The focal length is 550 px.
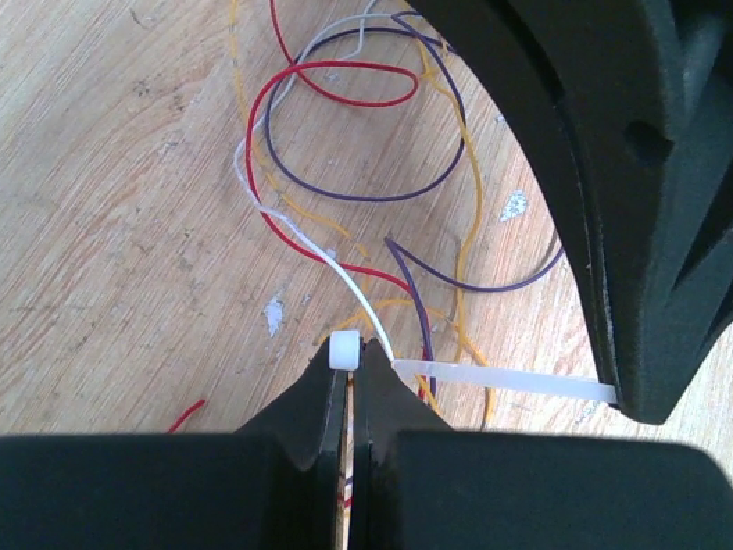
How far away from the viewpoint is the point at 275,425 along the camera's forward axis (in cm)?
8.3

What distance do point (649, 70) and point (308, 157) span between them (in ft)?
0.595

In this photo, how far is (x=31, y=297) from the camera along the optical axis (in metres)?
0.221

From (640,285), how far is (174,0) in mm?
267

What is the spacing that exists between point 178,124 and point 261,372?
12.5 cm

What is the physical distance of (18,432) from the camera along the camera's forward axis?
7.96 inches

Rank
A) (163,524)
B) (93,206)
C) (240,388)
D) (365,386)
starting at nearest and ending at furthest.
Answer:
(163,524)
(365,386)
(240,388)
(93,206)

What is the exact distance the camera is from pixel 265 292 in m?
0.226

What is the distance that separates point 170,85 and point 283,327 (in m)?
0.133

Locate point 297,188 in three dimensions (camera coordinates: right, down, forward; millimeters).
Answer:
(-31, -39, 244)

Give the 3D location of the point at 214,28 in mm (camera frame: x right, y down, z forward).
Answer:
(-76, -124, 273)

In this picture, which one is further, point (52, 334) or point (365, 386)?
point (52, 334)

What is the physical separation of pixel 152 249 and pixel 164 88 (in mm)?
84

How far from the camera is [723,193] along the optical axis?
0.384ft

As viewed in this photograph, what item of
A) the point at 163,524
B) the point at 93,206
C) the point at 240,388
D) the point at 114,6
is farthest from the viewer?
the point at 114,6

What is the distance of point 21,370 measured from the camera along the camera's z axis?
0.210 m

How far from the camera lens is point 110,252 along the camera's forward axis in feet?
0.753

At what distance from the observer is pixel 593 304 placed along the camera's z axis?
12.8 centimetres

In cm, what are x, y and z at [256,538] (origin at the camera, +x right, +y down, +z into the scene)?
(-0.7, 1.6, 3.2)

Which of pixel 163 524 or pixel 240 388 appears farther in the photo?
pixel 240 388

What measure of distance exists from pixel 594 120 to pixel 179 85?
0.217 meters

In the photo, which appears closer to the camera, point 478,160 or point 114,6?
point 478,160

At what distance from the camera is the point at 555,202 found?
0.124 metres
